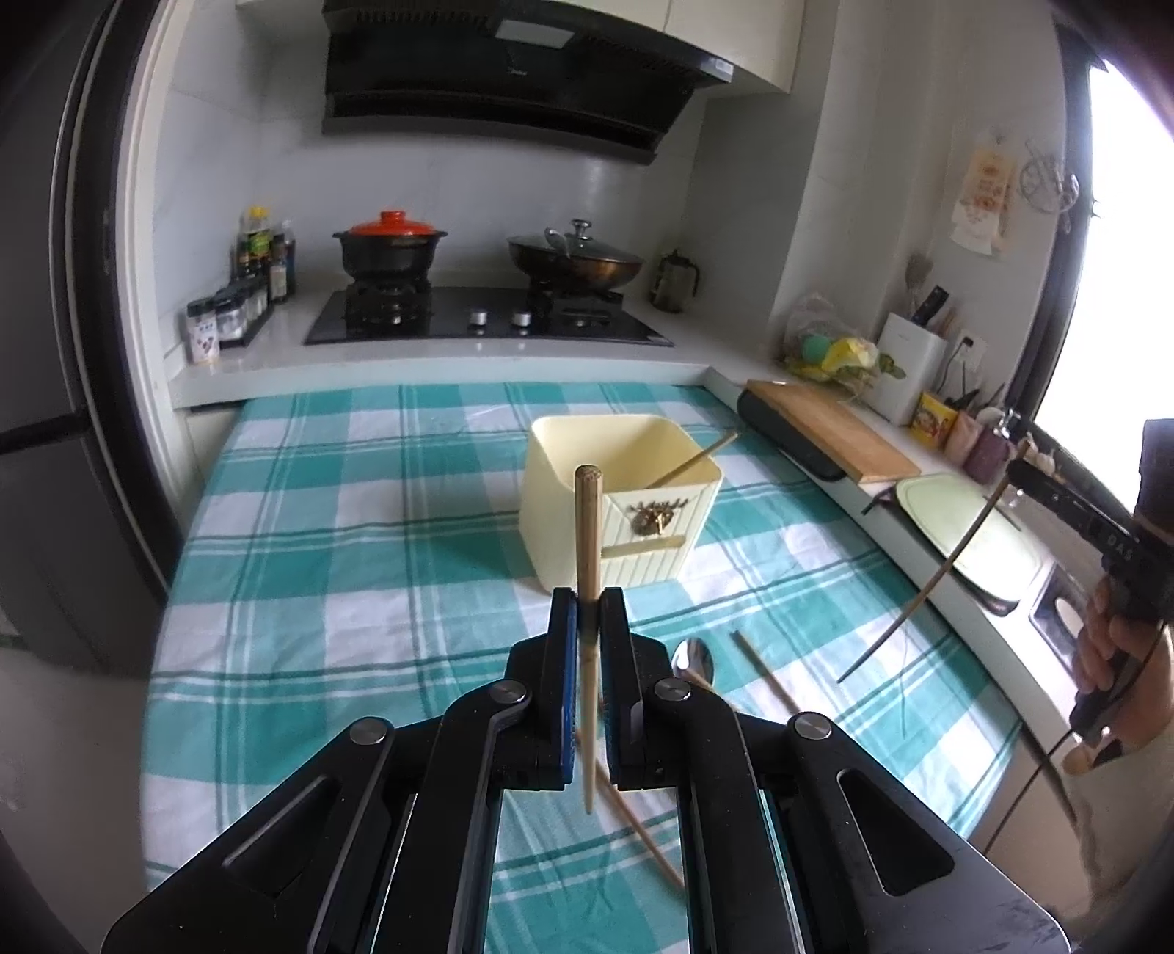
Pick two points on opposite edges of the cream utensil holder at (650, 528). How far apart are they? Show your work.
Physical span ~ 17.6 cm
Edges: (619, 414), (622, 585)
Apparent span = sqrt((622 - 619)**2 + (585 - 414)**2) = 171 px
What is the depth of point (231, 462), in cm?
47.0
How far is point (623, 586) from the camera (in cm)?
43.9
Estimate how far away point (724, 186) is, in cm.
104.1
